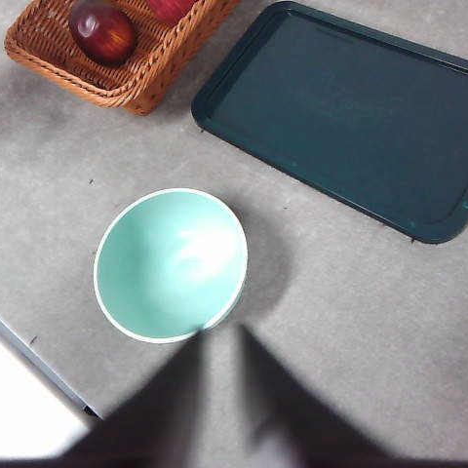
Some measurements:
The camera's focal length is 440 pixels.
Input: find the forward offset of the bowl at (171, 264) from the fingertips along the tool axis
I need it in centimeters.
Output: 24.1
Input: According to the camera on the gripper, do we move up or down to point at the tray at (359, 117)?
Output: up
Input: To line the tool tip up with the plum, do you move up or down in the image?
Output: up
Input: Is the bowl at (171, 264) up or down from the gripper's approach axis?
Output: down
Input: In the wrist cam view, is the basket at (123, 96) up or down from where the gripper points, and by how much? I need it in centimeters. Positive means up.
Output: 4.4
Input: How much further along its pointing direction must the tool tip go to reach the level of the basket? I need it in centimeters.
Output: 30.2
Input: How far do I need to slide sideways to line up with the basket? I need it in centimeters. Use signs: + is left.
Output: 8.6
